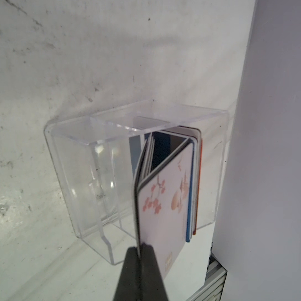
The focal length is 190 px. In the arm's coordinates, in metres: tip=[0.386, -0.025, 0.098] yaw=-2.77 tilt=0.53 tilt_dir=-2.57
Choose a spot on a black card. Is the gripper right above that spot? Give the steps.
Black card: at (136, 207)
Where the gripper would land: (90, 179)
Gap right in the image ≈ -0.001 m
Gap up in the image ≈ 0.027 m, ignoring height (the point only appears below the landing spot because of the viewpoint)
Image right, in the arm's axes = (cos(yaw), sin(yaw)) = (cos(-2.77), sin(-2.77)) = (-0.932, -0.363)
Image up, in the arm's axes = (-sin(yaw), cos(yaw)) = (0.363, -0.932)
Move = gap right * image right + gap up * image up = -0.001 * (-0.932, -0.363) + 0.027 * (0.363, -0.932) = (0.011, -0.025) m
New position = tip + move = (0.386, -0.025) + (0.011, -0.025) = (0.397, -0.050) m
Distance to move = sqrt(0.011^2 + (-0.025)^2) = 0.027 m
Lined up (within 0.02 m)? 0.027 >= 0.02, so no
